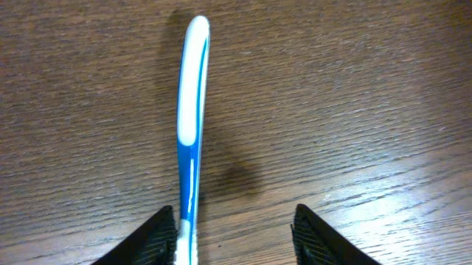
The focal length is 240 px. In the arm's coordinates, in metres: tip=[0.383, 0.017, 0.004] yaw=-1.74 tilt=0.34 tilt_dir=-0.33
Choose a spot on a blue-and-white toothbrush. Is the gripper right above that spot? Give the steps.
Blue-and-white toothbrush: pixel (194, 65)
Going straight down, the gripper lands at: (232, 202)
Offset right in the image: about -0.016 m
Offset up in the image: about 0.060 m
Image right, in the arm's axes = (cos(yaw), sin(yaw)) = (cos(-1.74), sin(-1.74)) = (-0.168, -0.986)
Image up, in the arm's axes = (-sin(yaw), cos(yaw)) = (0.986, -0.168)
Move = offset right * image right + offset up * image up = -0.016 * (-0.168, -0.986) + 0.060 * (0.986, -0.168) = (0.062, 0.006) m
New position = tip + move = (0.383, 0.017) + (0.062, 0.006) = (0.445, 0.023) m
Length of the move = sqrt(0.062^2 + 0.006^2) = 0.062 m
Lined up (within 0.02 m)? 0.062 >= 0.02, so no
